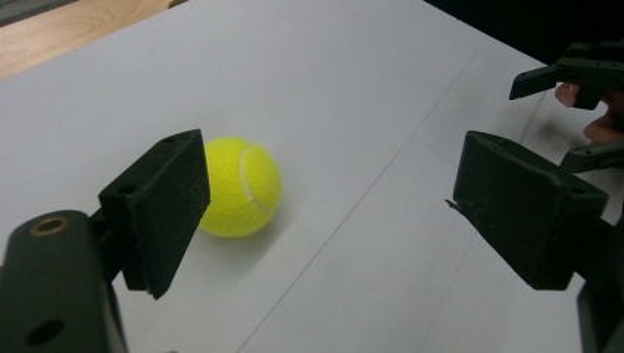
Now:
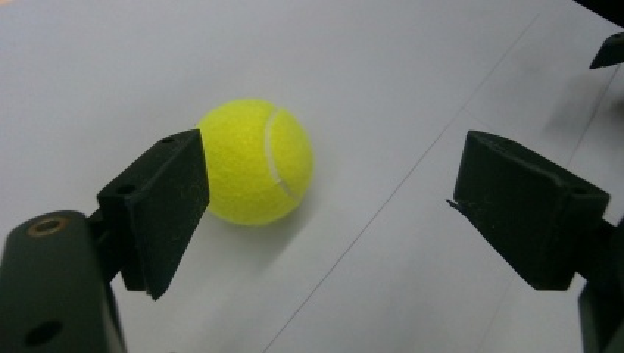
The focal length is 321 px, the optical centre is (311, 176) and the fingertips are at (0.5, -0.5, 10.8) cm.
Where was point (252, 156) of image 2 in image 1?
[230, 180]
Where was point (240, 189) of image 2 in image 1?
[221, 205]
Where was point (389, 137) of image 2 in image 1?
[349, 162]
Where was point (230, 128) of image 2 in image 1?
[212, 159]
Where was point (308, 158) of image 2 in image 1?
[276, 180]
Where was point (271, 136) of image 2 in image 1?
[245, 164]
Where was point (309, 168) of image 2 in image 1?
[278, 189]
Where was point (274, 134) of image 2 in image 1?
[247, 163]
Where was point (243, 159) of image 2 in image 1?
[223, 182]
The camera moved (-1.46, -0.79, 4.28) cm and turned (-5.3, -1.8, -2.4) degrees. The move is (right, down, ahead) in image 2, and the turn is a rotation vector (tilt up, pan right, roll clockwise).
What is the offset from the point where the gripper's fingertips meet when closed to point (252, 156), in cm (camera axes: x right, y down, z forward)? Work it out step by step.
Match in image 1: (230, 180)
Lens distortion: small, but the shift is too small to rely on once the turn is undone
Depth ≈ 14.2 cm
Right of the camera = (x − centre x) × depth / focal length = (252 − 311) × 14.2 / 321 = -2.6 cm
Down from the camera = (y − centre y) × depth / focal length = (156 − 176) × 14.2 / 321 = -0.9 cm
From the fingertips = (right, down, depth) − fingertips = (-2.6, -0.9, 14.2) − (0.5, -0.5, 10.8) = (-3.1, -0.4, 3.4) cm
Is that point where the fingertips would close? no
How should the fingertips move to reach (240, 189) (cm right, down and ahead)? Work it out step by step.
Match in image 1: (221, 205)
Lens distortion: small
Without the rotation = (221, 205) rotated by (5.3, 1.8, 2.4) degrees = (232, 172)
Shift in y = 172 − 189 = -17 px
Pixels from centre = 172 − 176 = -4 px
Depth = (focal length × move down − pixels from centre × move ahead) / shift = (321 × (-0.79) − (-4) × 4.28) / (-17) = (-253.59 − (-17.12)) / (-17) = -236.47 / (-17) = 13.9 cm
Right of the camera = (x − centre x) × depth / focal length = (240 − 311) × 13.9 / 321 = -3.1 cm
Down from the camera = (y − centre y) × depth / focal length = (189 − 176) × 13.9 / 321 = 0.6 cm
From the fingertips = (right, down, depth) − fingertips = (-3.1, 0.6, 13.9) − (0.5, -0.5, 10.8) = (-3.6, 1.1, 3.1) cm
Is that point where the fingertips would close? no
